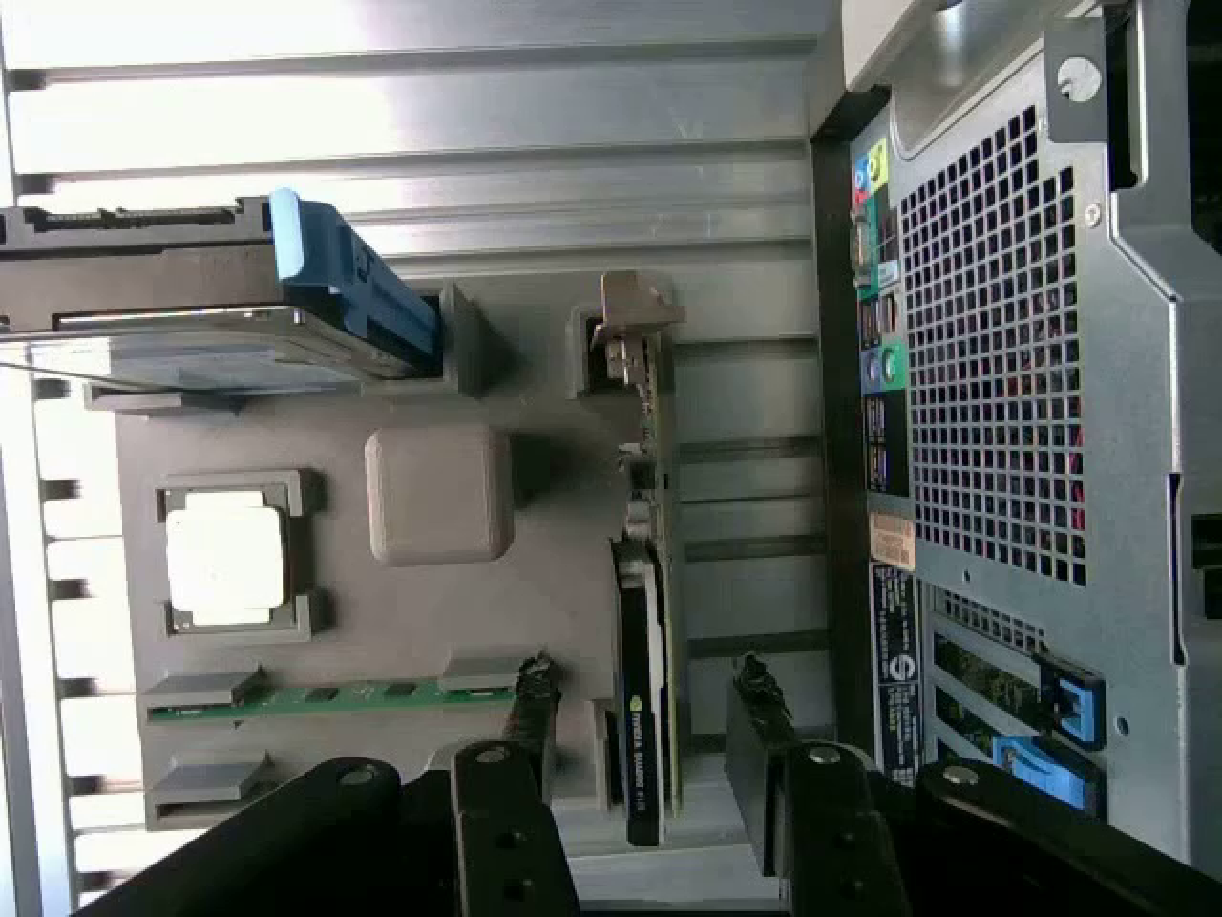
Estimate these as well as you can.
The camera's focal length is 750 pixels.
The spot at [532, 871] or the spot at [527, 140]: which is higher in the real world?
The spot at [532, 871]
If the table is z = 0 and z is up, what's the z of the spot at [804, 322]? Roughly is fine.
Approximately 0 cm
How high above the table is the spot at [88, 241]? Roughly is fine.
Approximately 16 cm
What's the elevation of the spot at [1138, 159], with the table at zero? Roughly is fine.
Approximately 15 cm
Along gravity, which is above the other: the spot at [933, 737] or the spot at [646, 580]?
The spot at [646, 580]
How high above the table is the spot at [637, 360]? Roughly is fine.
Approximately 9 cm
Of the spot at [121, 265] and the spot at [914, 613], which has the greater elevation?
The spot at [121, 265]
